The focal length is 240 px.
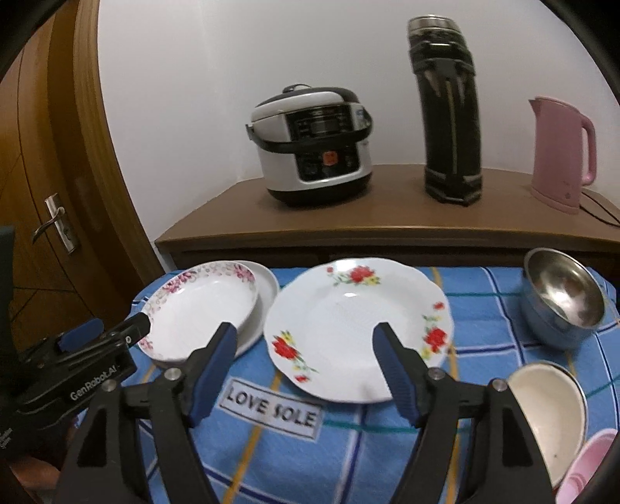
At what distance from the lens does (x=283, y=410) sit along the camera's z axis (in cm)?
17.4

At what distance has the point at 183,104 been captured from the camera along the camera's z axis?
46.6 centimetres

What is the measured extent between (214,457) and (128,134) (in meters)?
0.560

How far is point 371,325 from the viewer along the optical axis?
0.749 feet

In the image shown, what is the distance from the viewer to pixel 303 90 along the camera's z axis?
300 mm

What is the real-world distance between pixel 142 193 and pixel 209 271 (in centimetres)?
27.1

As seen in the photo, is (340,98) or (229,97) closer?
(340,98)

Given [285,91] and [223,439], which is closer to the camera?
[223,439]

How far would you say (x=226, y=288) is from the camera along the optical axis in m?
0.320

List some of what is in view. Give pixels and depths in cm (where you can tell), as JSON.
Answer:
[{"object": "cream bowl", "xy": [545, 411]}, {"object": "wooden sideboard", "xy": [386, 228], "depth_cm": 30.0}, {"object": "steel bowl", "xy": [562, 297]}, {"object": "rice cooker", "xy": [313, 155], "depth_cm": 33.9}, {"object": "flower plate", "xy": [202, 307], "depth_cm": 30.5}, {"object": "pink kettle", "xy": [558, 155]}]

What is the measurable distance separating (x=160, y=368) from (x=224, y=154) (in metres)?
0.652

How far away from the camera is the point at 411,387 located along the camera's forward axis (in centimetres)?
6.8

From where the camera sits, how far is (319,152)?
33.6 centimetres

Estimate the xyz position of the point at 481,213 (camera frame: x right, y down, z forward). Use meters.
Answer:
(0.279, -0.081, 0.287)

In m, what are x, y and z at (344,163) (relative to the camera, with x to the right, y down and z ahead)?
(0.068, -0.164, 0.353)

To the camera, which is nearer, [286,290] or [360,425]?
[360,425]

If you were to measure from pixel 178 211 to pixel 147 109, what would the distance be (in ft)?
0.901

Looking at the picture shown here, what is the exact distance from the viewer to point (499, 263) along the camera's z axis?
26.3 centimetres
